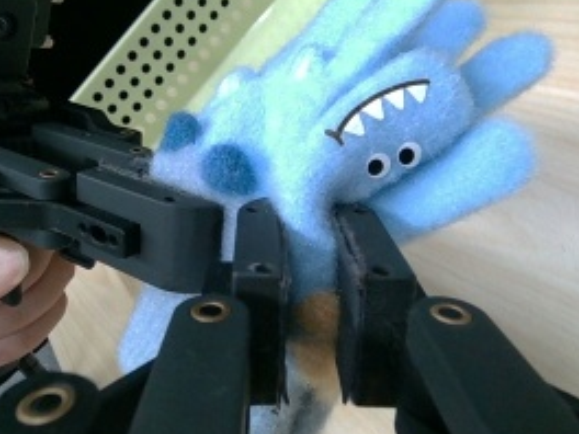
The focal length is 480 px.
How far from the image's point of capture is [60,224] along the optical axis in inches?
4.66

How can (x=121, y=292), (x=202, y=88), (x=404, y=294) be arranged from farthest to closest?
(x=202, y=88)
(x=121, y=292)
(x=404, y=294)

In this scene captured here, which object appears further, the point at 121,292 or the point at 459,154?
the point at 121,292

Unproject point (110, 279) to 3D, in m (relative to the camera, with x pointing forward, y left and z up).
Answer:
(0.370, 0.142, -0.050)

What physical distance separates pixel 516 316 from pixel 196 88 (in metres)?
0.329

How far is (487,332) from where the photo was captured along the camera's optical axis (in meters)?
0.065

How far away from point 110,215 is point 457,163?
3.18 inches

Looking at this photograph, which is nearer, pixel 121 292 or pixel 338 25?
pixel 338 25

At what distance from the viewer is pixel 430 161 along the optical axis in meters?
0.096

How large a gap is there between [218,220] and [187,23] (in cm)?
34.6

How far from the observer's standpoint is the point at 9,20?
15.8 cm

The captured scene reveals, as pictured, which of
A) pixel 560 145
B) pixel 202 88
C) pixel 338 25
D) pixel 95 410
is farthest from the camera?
pixel 202 88

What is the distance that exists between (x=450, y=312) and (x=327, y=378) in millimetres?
31

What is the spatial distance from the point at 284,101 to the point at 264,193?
21 mm

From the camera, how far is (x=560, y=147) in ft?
0.748

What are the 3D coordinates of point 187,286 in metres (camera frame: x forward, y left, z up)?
(0.114, 0.025, -0.017)

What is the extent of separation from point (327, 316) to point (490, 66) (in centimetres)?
5.9

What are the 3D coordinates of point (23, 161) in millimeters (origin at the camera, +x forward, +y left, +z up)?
(124, 73, 15)

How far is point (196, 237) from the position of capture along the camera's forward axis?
0.335 feet

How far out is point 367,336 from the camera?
0.075 metres

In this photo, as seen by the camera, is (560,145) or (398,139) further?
(560,145)

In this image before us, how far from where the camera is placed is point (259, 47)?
412 mm

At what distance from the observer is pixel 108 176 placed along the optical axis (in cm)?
11.8
